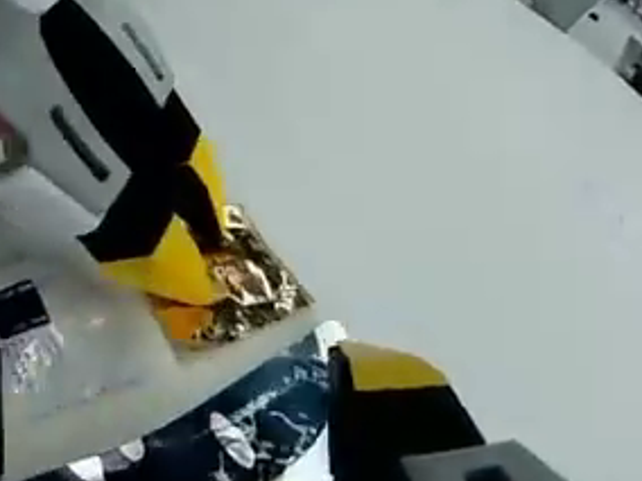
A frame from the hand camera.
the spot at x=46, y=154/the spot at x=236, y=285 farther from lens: The spot at x=236, y=285
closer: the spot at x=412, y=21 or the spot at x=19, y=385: The spot at x=19, y=385
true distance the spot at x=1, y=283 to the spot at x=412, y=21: 513 millimeters
